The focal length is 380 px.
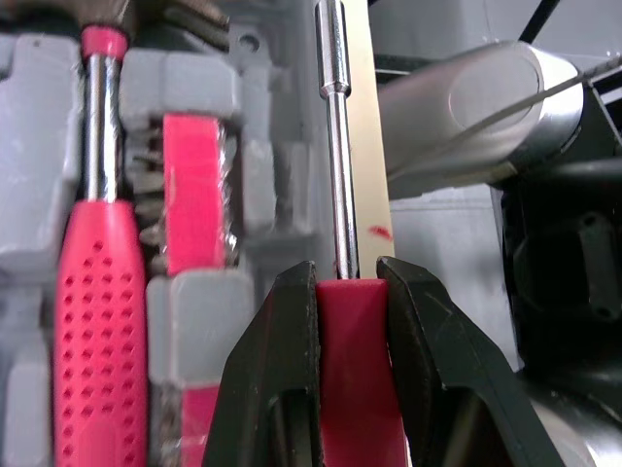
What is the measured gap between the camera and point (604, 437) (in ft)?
0.713

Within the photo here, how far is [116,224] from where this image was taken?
104mm

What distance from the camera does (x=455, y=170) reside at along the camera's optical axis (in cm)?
27.1

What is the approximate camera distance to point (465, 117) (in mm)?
251

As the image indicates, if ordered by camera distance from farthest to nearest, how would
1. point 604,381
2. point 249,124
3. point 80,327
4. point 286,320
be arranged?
point 604,381 → point 249,124 → point 80,327 → point 286,320

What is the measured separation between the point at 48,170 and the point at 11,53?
37 millimetres

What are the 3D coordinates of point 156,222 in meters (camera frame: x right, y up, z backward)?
(-0.046, 0.004, -0.109)

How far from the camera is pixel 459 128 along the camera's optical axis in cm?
25.3

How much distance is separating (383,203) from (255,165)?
46 mm

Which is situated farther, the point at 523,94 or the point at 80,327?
the point at 523,94

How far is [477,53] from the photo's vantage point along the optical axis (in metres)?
0.255

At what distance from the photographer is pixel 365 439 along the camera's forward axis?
7.7 centimetres

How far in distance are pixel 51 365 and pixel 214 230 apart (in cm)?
5.6

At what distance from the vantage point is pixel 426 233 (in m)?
0.918

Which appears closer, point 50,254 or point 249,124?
point 50,254

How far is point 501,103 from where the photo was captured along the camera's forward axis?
0.783ft

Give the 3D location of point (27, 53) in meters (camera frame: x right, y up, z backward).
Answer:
(-0.081, 0.051, -0.104)

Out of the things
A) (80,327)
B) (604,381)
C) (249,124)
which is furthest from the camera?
(604,381)

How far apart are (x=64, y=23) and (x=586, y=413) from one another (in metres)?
0.314

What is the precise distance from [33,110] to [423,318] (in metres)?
0.114

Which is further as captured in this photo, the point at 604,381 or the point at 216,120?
the point at 604,381

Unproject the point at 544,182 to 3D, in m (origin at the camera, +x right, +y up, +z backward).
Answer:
(0.148, 0.034, -0.244)

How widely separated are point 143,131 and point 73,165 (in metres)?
0.021
